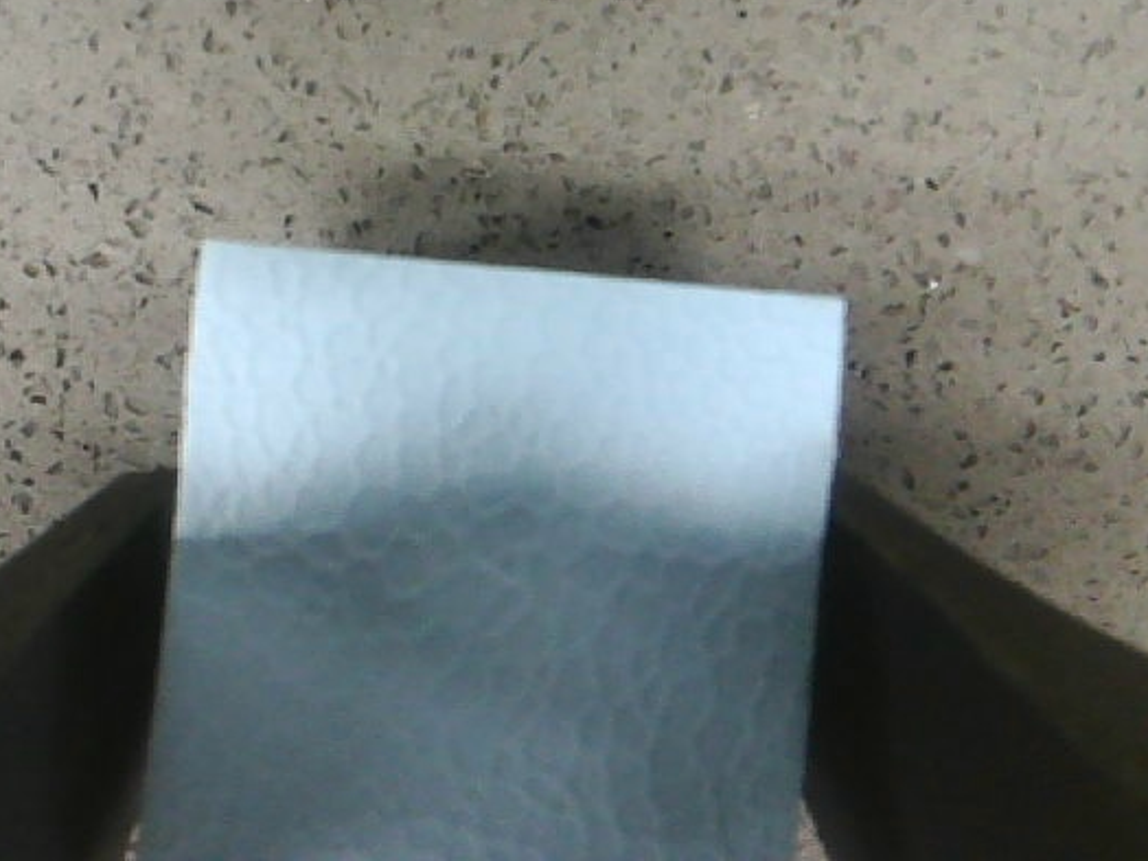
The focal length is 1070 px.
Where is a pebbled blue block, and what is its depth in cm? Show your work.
Pixel: (496, 564)
Edges: (176, 549), (813, 608)
Size in the image = √((813 - 176)² + (608 - 549)²) = 640 px
Actual size ≈ 5.8 cm
Distance = focal length · actual size / size in the image = 1070 · 5.8 / 640 = 9.7 cm
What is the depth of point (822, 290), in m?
0.161
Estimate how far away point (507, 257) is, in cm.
16.2
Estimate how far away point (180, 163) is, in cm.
16.4
